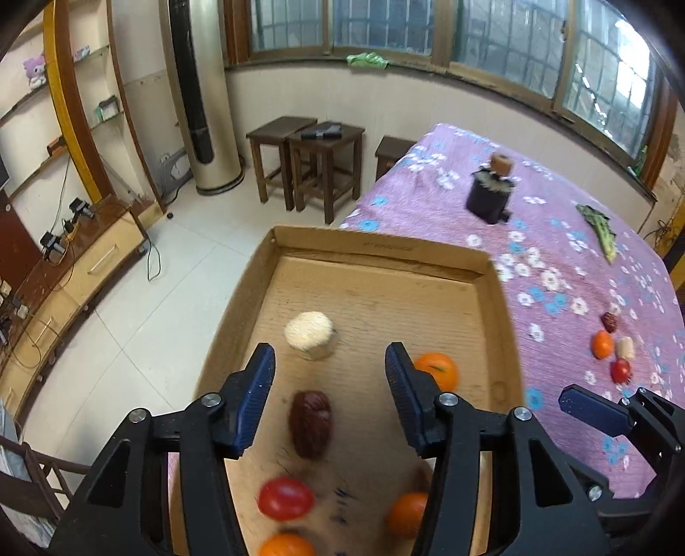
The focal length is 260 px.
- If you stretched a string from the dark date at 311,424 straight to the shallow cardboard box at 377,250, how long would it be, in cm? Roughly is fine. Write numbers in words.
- fifteen centimetres
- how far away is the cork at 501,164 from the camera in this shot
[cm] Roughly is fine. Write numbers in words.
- twenty-six centimetres
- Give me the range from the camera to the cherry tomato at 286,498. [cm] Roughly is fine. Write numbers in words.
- ten centimetres
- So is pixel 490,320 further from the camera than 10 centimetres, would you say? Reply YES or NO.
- YES
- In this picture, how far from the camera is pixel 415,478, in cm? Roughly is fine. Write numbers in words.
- thirteen centimetres
